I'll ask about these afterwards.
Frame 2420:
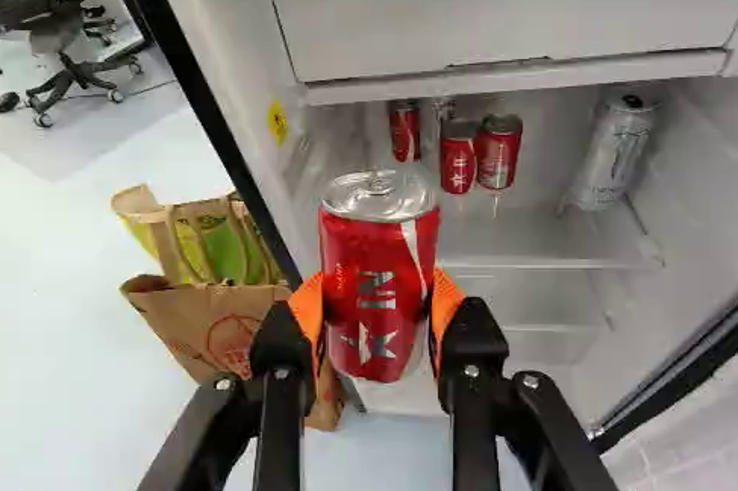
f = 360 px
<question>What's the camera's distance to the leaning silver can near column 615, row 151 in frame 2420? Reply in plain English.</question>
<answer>From the lens, the leaning silver can near column 615, row 151 in frame 2420 is about 43.4 cm away.</answer>
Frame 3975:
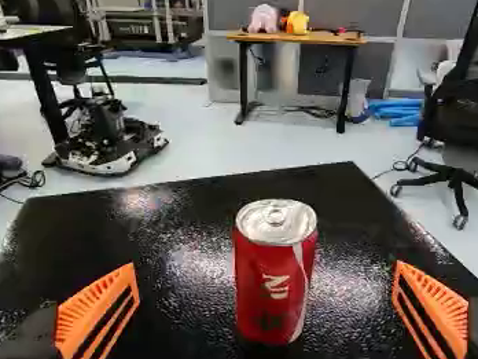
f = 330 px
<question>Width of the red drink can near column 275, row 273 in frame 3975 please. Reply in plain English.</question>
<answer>To fit around the red drink can near column 275, row 273 in frame 3975, the fingers should spread 5.4 cm.</answer>
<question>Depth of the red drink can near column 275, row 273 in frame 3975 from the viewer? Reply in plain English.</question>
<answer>The depth at the red drink can near column 275, row 273 in frame 3975 is 21.1 cm.</answer>
